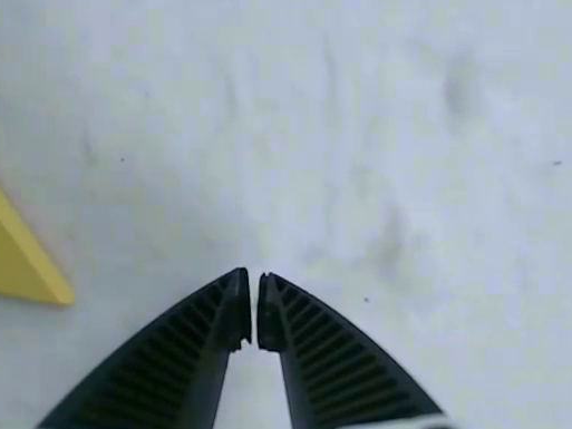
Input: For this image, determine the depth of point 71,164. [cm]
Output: 13 centimetres.
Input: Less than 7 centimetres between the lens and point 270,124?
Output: No.
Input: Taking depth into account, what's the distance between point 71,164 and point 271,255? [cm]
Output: 6 centimetres.
